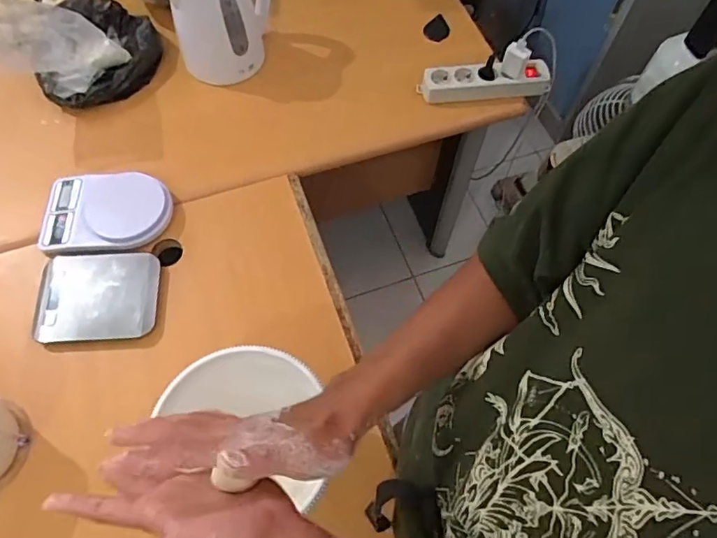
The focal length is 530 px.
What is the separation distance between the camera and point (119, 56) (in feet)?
3.164

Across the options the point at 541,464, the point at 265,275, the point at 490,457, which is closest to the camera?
the point at 541,464

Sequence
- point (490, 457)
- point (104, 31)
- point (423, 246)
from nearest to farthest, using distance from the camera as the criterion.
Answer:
point (490, 457), point (104, 31), point (423, 246)

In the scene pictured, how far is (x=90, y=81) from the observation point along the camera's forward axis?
0.944 m

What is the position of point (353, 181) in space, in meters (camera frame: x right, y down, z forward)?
(-0.013, -0.257, 1.566)

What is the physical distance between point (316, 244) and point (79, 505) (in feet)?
1.787

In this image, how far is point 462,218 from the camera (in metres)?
1.656

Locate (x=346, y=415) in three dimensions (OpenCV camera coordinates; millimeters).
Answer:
(-9, 108, 394)

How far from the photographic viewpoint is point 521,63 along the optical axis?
95.3 cm

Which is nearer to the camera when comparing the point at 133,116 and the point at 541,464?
the point at 541,464

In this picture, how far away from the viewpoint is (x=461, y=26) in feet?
3.570

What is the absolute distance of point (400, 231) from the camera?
158.1 centimetres

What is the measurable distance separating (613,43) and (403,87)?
0.981 m

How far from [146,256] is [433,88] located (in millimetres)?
577

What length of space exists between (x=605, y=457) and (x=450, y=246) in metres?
1.400

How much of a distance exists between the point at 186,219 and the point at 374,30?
0.550 meters

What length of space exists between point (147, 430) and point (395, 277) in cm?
127.2

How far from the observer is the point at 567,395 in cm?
31.5

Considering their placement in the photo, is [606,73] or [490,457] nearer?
[490,457]

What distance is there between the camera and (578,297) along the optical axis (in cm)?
32.5

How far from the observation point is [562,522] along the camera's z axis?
30.6cm

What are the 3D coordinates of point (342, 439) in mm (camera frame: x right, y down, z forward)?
(-12, 122, 380)

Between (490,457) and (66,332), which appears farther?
(66,332)
